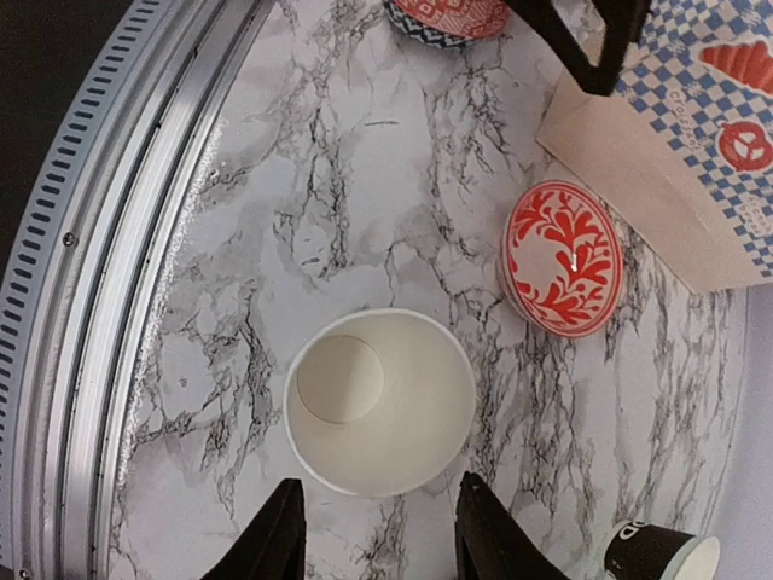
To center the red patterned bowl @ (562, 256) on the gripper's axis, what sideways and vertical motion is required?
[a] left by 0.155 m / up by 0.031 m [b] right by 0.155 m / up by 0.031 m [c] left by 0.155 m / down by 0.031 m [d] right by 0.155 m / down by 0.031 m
[d] right by 0.155 m / down by 0.031 m
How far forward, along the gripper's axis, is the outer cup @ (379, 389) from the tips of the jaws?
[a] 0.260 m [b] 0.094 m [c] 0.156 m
[c] 0.156 m
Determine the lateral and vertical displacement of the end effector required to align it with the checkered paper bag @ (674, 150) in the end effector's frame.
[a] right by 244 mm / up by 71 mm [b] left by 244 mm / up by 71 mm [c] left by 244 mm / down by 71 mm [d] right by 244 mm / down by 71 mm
[a] right by 244 mm / up by 71 mm
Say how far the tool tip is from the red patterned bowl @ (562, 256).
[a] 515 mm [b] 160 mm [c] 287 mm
[c] 287 mm
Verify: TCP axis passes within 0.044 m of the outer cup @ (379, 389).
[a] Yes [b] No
[b] No
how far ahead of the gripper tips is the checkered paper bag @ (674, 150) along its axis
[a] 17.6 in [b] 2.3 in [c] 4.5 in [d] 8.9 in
[d] 8.9 in
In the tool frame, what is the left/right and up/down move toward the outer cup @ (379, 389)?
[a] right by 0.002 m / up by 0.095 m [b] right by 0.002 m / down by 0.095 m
[b] right by 0.002 m / down by 0.095 m
